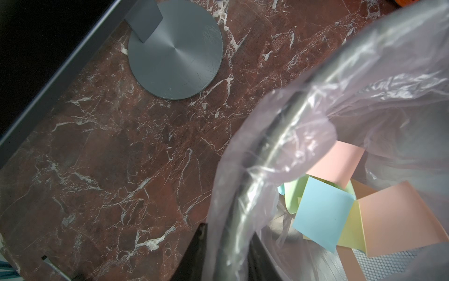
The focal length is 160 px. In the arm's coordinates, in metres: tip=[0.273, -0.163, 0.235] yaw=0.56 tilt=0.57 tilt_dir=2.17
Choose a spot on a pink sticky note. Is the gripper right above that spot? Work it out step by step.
Pink sticky note: pixel (334, 168)
Spot straight below the gripper: (224, 228)
Gap right in the picture ≈ 0.138 m
Gap up in the picture ≈ 0.027 m
Picture right, in the arm's axes = (cos(yaw), sin(yaw)) = (cos(0.56), sin(0.56)) = (0.847, 0.531)
Picture up, in the arm's axes = (-sin(yaw), cos(yaw)) = (-0.531, 0.847)
Move = gap right × picture right + gap up × picture up = 0.138 × (0.847, 0.531) + 0.027 × (-0.531, 0.847) = (0.103, 0.096) m
New position = tip + move = (0.273, -0.163) + (0.103, 0.096) = (0.376, -0.067) m
Length of the move = √(0.103² + 0.096²) = 0.141 m
Lined up (within 0.02 m)? 0.141 ≥ 0.02, so no
